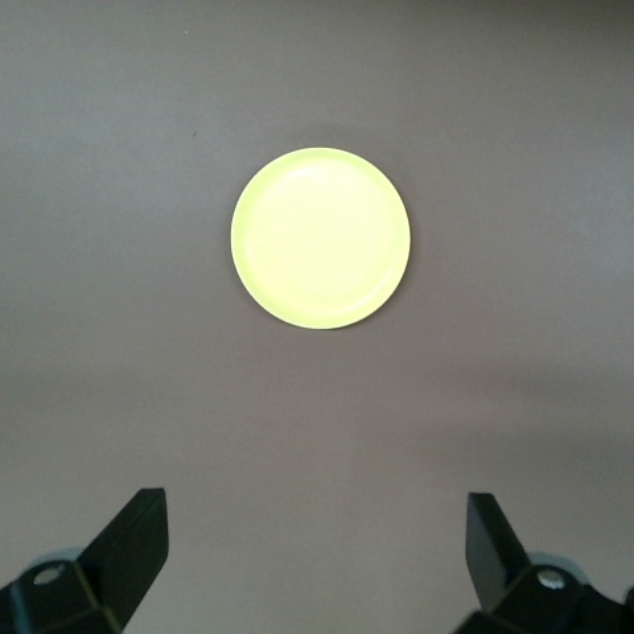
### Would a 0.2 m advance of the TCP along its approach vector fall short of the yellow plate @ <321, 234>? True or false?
True

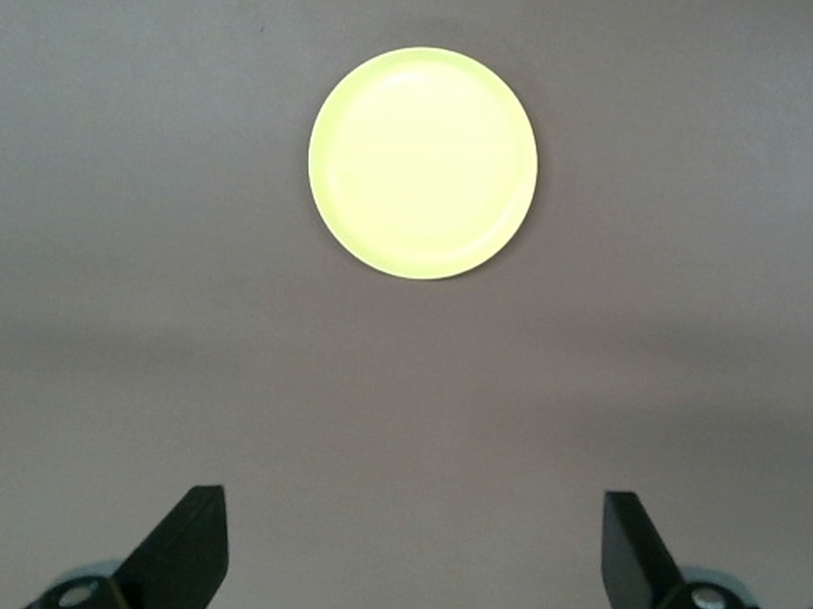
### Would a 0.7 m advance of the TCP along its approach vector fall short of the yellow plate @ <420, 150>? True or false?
False

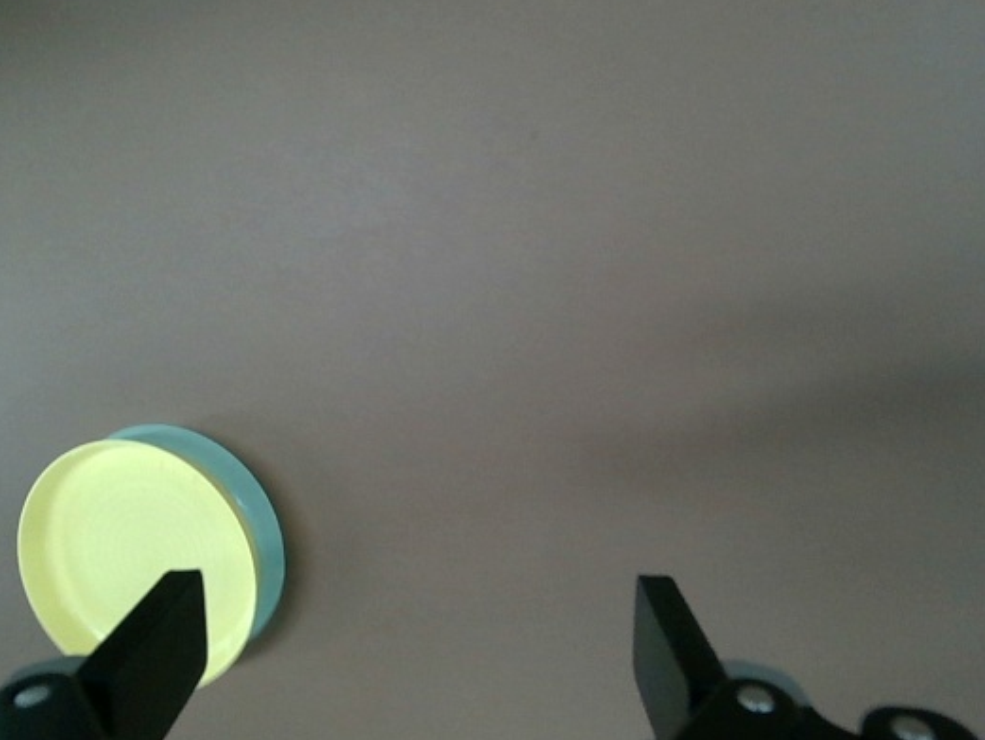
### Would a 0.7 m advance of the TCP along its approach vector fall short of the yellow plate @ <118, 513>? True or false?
False

